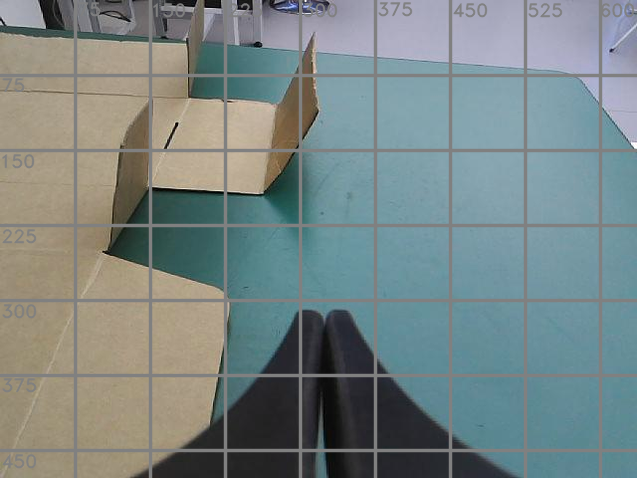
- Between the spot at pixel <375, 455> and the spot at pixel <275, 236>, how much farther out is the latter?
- 34.1 cm
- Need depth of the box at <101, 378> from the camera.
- 29.3 cm
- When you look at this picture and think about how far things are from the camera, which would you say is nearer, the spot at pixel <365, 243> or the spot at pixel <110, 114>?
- the spot at pixel <365, 243>
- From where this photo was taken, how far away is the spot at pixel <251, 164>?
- 48.6 cm
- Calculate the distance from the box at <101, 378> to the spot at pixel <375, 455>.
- 27.4 cm
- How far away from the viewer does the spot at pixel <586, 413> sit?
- 29.7 cm
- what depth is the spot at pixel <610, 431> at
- 28.9 cm
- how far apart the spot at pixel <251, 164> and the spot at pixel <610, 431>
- 35.5 cm
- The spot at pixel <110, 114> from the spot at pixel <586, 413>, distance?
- 51.8 cm
